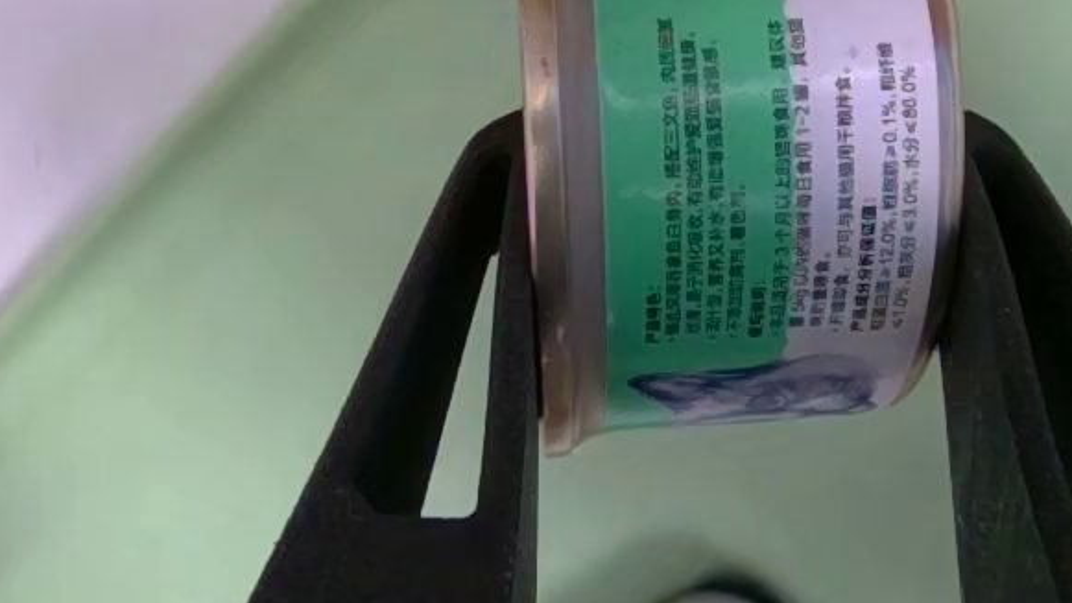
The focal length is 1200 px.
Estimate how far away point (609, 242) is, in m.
0.099
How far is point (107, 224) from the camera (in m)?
0.233
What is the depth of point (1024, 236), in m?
0.101
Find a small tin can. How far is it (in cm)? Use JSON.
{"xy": [738, 11], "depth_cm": 10.0}
